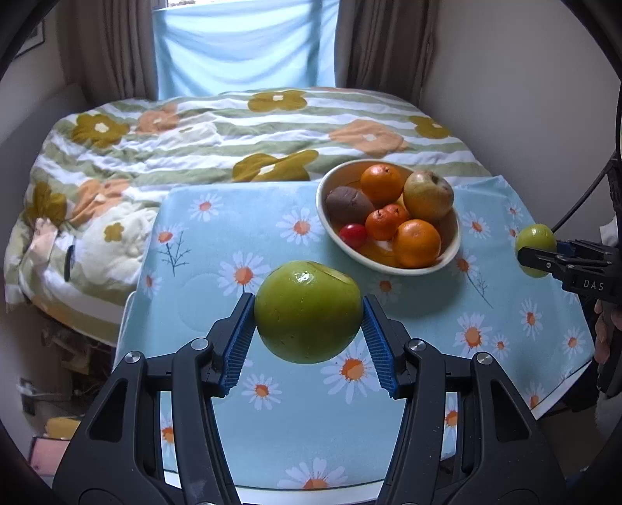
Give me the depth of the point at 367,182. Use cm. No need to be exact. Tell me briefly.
Looks like 30 centimetres.
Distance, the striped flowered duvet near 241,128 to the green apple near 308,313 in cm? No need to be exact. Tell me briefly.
Looks like 86 centimetres.
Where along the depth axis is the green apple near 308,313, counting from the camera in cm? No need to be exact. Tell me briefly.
The green apple near 308,313 sits about 9 centimetres away.
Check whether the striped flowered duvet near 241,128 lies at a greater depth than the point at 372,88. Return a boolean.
false
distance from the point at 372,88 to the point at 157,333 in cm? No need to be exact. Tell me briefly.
They're about 156 centimetres apart.
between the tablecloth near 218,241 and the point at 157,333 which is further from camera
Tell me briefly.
the tablecloth near 218,241
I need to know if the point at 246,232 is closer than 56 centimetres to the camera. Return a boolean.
true
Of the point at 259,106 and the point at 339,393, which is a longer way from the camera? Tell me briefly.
The point at 259,106, it's more distant.
